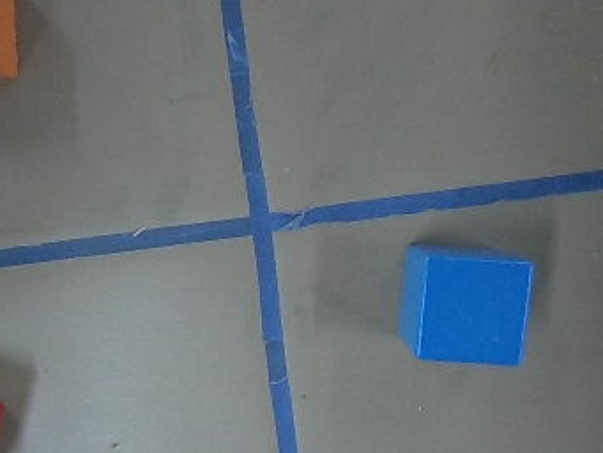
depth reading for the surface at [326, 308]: 431 mm
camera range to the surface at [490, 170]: 429 mm
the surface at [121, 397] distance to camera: 430 mm
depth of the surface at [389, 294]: 432 mm
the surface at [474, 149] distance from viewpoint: 428 mm
